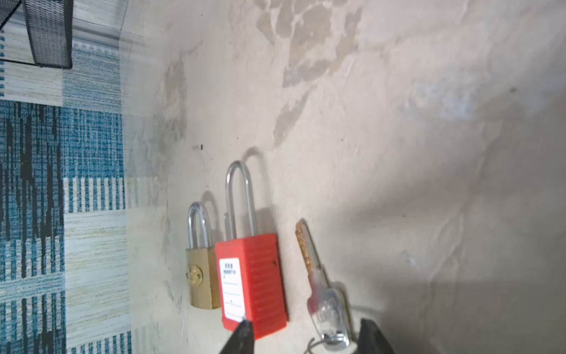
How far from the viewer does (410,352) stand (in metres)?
0.087

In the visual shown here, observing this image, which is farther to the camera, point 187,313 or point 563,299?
point 187,313

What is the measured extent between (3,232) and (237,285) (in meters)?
0.645

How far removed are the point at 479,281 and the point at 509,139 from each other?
0.118 feet

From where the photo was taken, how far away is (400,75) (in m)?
0.089

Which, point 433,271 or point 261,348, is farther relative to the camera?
point 261,348

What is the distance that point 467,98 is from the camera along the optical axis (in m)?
0.073

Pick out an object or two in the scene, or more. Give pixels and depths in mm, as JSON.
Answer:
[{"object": "key", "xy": [313, 263], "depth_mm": 125}]

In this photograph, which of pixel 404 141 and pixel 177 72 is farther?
pixel 177 72

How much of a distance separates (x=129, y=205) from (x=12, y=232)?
22.4 centimetres

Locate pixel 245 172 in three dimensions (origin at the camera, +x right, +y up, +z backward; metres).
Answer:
(-0.021, 0.002, -0.167)

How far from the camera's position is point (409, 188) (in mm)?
87

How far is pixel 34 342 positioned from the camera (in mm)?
562

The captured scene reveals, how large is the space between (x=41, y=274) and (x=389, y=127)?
726 millimetres

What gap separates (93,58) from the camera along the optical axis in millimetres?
673

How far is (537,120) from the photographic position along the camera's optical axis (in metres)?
0.060

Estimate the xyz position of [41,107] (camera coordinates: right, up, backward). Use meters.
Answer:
(-0.487, 0.131, -0.611)

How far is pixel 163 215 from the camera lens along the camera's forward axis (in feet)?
1.122
